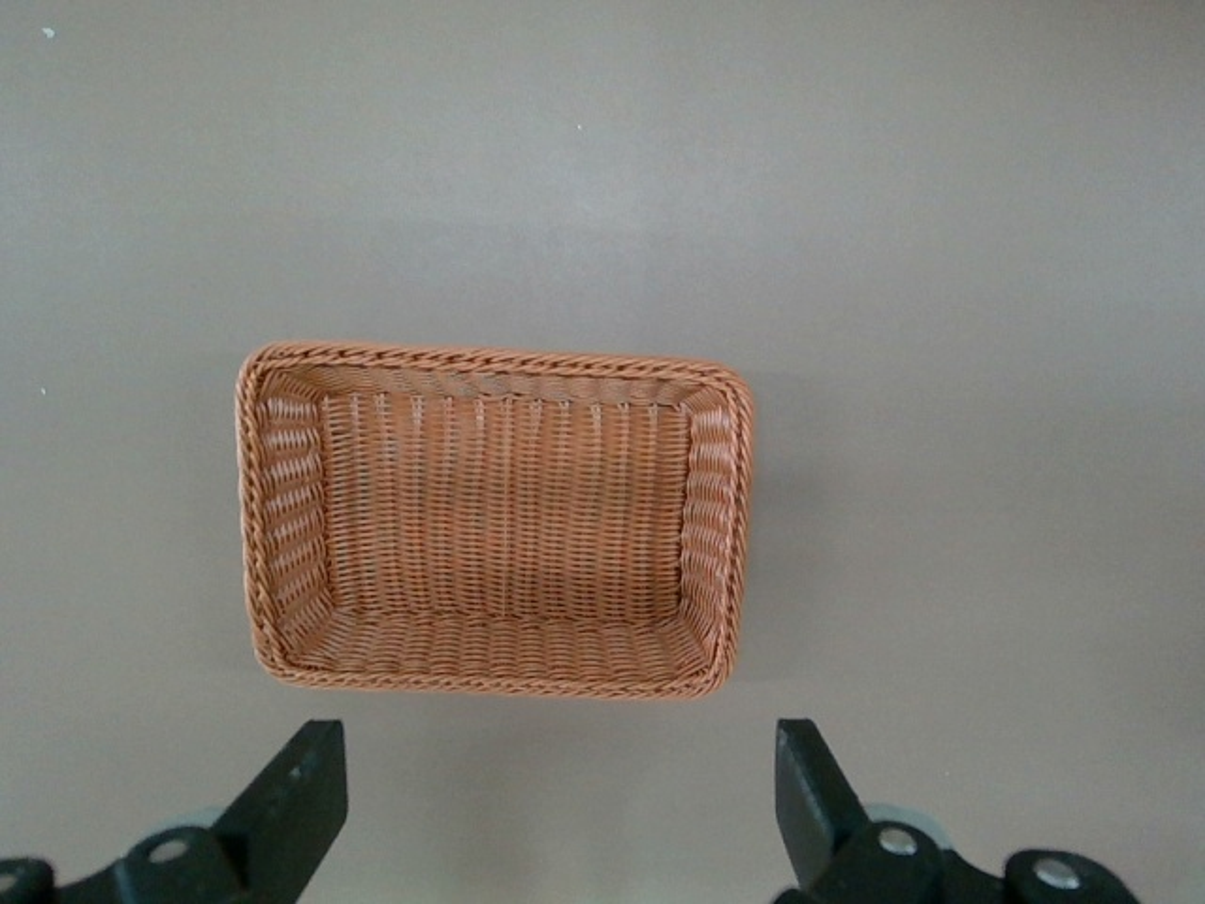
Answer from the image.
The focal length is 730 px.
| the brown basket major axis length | 33.6 centimetres. |
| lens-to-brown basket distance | 54.6 centimetres. |
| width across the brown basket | 23.7 centimetres. |
